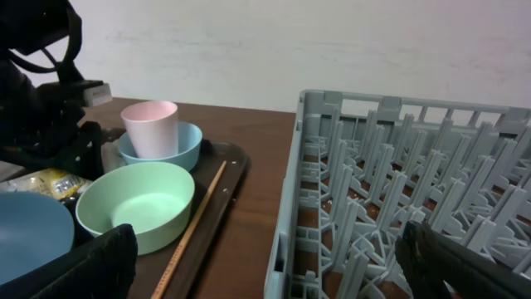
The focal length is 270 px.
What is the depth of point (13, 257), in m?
0.267
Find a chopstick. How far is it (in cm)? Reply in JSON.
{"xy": [168, 271], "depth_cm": 25.7}
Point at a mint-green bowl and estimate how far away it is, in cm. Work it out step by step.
Location: (141, 195)
Endpoints: (92, 183), (187, 221)
Size in pixels = sqrt((187 - 92)**2 + (221 - 183)**2) = 102 px
Real size ~ 11.8 cm
Distance = focal length * real size / size in pixels = 270 * 11.8 / 102 = 31.2 cm
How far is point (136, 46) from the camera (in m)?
0.601
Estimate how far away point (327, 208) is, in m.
0.335
